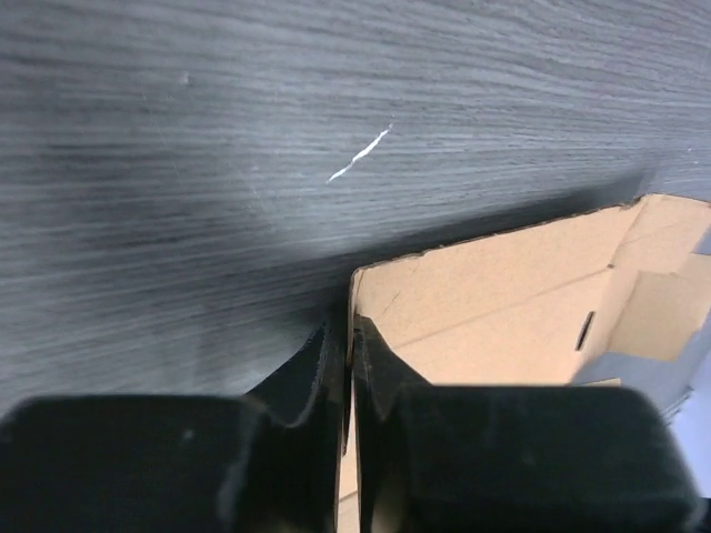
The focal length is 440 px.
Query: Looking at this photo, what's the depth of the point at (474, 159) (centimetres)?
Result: approximately 15.4 centimetres
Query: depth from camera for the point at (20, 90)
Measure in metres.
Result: approximately 0.078 metres
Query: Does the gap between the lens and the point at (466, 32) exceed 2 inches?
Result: yes
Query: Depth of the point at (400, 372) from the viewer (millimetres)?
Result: approximately 91 millimetres
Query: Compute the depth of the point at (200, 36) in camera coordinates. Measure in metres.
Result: approximately 0.090 metres
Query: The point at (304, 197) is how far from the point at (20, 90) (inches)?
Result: approximately 2.6 inches
